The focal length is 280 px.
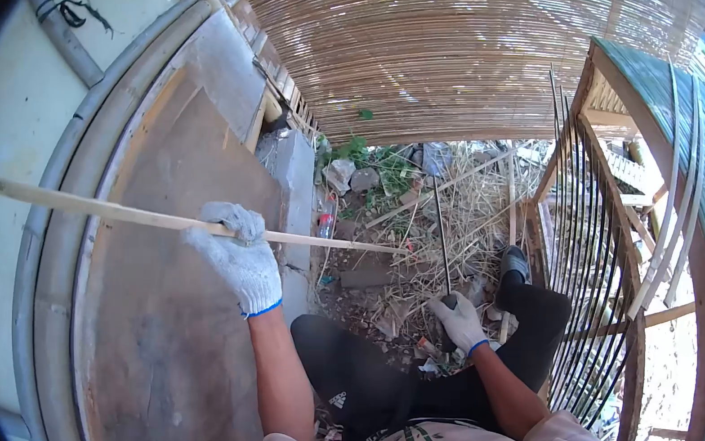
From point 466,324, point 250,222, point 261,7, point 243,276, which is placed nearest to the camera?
point 243,276

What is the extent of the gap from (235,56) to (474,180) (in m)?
1.090

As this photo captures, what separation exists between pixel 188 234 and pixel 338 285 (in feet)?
2.890

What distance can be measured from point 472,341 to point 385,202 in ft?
2.607

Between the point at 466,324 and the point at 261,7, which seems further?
the point at 261,7

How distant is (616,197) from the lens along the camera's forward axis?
1.380ft

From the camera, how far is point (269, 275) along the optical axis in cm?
32.0

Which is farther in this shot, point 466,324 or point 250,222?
point 466,324

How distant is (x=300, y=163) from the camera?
3.713 ft

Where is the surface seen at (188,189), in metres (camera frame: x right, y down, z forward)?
(-0.373, -0.070, 0.543)

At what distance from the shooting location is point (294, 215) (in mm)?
1022

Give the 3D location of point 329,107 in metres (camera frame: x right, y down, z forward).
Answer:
(-0.133, -0.610, 1.404)

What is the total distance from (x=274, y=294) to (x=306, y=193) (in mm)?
856

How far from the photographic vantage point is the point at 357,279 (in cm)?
108.1

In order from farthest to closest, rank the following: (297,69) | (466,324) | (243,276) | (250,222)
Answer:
(297,69)
(466,324)
(250,222)
(243,276)

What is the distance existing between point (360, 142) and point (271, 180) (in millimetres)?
453

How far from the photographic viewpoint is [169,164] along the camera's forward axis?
0.498 metres

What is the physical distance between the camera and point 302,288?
0.989 metres

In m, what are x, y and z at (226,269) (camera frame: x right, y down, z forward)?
(-0.138, 0.052, 0.277)

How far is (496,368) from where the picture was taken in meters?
0.391

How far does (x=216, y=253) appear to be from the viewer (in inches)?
10.62

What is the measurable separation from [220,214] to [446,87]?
1454mm

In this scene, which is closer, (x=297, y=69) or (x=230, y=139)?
(x=230, y=139)
